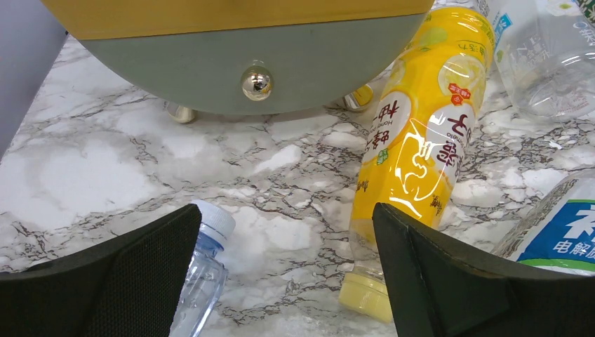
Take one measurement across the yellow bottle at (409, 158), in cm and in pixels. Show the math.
Actual size ≈ 5.8 cm
Edge pixels: (365, 145), (459, 174)
Size in pixels = √((459 − 365)² + (174 − 145)²) = 98 px
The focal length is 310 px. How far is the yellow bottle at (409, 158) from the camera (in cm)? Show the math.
Depth = focal length × actual size / size in pixels = 310 × 5.8 / 98 = 18.3 cm
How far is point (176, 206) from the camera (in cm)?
22.8
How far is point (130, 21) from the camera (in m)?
0.174
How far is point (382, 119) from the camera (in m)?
0.195
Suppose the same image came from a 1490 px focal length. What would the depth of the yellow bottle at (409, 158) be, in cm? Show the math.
Depth = focal length × actual size / size in pixels = 1490 × 5.8 / 98 = 88.2 cm
